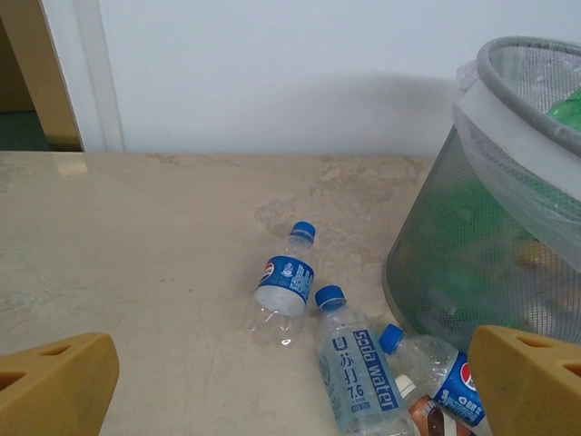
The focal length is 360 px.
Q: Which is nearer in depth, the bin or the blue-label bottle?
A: bin
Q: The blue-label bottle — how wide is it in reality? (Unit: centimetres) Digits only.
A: 5.7
